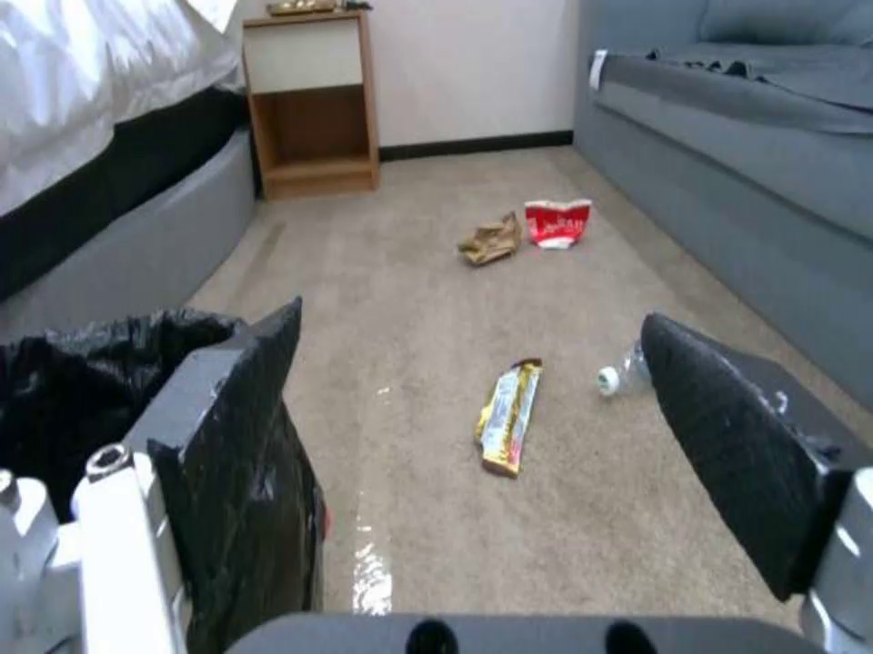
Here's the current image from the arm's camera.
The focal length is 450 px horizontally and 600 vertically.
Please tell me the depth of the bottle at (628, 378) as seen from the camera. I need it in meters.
Roughly 0.720 meters.
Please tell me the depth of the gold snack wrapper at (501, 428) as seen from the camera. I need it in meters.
Roughly 0.657 meters.
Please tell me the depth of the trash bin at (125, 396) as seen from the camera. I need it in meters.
Roughly 0.371 meters.
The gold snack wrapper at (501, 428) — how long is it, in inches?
Approximately 6.9 inches.
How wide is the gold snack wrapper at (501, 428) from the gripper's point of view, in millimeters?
Somewhere near 70 millimeters.
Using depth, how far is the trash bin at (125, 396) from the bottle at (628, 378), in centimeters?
Looks like 67.2 centimeters.
